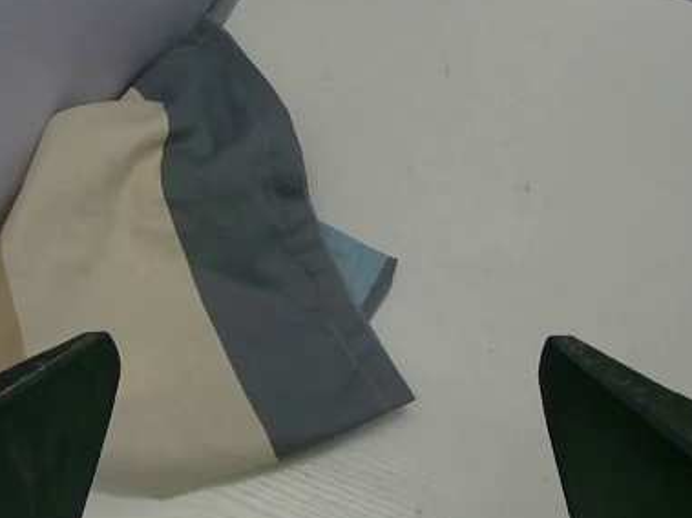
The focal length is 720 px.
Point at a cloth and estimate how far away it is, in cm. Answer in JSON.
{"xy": [163, 227], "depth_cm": 47.7}
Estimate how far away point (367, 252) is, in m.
0.52
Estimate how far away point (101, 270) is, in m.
0.46
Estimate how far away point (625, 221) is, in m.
0.55
